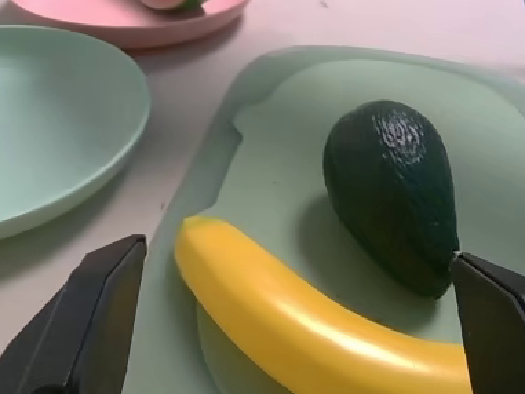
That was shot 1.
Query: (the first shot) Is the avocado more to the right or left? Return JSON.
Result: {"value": "right"}
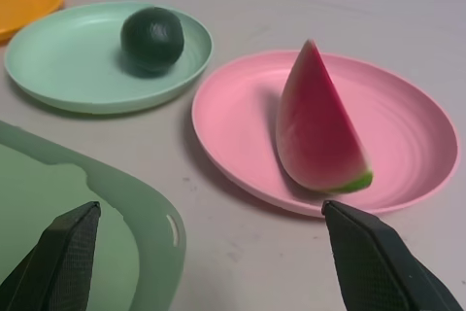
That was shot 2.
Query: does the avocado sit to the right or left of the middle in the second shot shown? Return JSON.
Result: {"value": "left"}
